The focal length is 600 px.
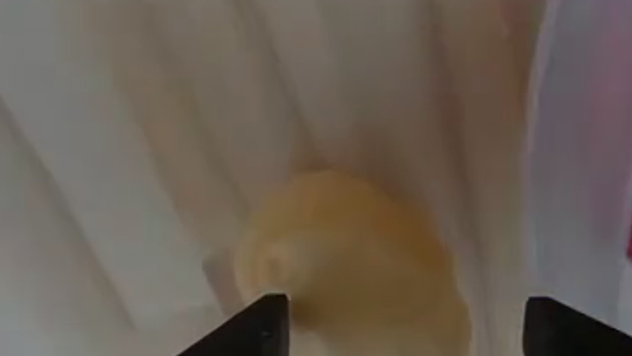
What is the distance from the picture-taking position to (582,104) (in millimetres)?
117

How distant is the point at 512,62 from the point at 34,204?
0.108m

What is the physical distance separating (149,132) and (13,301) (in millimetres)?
56

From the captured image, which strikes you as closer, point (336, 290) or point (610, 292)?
point (336, 290)

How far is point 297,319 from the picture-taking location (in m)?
0.119

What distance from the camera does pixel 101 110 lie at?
129 mm

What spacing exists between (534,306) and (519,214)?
0.042m

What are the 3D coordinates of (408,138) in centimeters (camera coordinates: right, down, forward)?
(2.0, -0.8, 13.1)

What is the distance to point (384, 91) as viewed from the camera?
0.127 metres

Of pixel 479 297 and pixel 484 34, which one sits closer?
pixel 484 34

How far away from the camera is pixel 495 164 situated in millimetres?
133

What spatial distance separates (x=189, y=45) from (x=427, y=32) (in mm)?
48

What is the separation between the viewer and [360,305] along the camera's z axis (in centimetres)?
11.8

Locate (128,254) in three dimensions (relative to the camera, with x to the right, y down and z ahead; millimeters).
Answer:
(-43, 18, 141)

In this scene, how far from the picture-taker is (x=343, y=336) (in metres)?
0.118

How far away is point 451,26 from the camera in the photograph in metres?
0.122

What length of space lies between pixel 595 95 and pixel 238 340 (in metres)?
0.082

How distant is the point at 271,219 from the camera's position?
12.6 centimetres

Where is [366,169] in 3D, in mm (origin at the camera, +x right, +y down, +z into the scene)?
(11, -2, 134)

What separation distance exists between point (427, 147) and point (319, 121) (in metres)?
0.024

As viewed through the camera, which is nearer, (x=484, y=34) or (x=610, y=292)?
(x=484, y=34)
